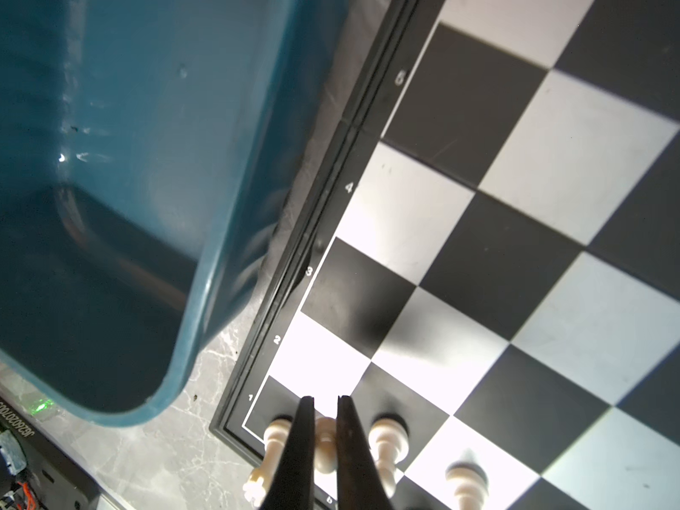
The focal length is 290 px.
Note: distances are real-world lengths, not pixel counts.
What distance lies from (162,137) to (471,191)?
0.147 metres

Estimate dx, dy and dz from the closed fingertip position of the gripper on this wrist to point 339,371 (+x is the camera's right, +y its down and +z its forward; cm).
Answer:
(0.6, -0.2, 2.8)

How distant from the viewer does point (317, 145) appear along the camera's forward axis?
124mm

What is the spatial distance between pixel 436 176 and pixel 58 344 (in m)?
0.167

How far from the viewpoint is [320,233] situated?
0.113 meters

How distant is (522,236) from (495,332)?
32mm

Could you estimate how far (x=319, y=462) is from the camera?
0.334ft

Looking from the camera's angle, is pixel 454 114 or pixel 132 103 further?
pixel 132 103

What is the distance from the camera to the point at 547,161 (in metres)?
0.090

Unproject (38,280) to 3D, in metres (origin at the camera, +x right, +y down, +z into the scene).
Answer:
(-0.152, 0.012, 0.137)

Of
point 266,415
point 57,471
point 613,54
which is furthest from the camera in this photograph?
point 57,471

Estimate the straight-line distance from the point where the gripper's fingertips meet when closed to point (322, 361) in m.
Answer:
0.030

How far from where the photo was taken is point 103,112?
0.480 ft

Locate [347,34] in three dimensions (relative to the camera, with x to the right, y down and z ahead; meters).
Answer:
(0.003, -0.082, 0.112)

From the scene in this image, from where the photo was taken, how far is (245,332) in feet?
0.515

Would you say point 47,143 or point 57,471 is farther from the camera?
point 57,471

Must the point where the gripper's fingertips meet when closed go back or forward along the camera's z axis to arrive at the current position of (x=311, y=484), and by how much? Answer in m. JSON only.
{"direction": "back", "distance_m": 0.032}

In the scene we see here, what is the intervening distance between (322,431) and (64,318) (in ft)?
0.424

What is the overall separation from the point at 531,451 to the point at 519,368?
0.031 m

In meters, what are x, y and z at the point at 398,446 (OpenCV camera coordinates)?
(0.023, 0.070, 0.116)

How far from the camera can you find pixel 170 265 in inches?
6.10

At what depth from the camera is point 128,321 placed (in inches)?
5.45

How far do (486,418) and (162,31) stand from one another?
0.692ft

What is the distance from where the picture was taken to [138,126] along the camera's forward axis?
0.143 m

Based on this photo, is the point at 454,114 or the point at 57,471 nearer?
the point at 454,114

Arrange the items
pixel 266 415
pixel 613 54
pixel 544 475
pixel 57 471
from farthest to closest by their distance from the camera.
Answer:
pixel 57 471 → pixel 266 415 → pixel 544 475 → pixel 613 54

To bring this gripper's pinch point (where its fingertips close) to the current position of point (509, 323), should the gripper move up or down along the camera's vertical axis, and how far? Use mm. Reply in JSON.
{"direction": "up", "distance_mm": 26}
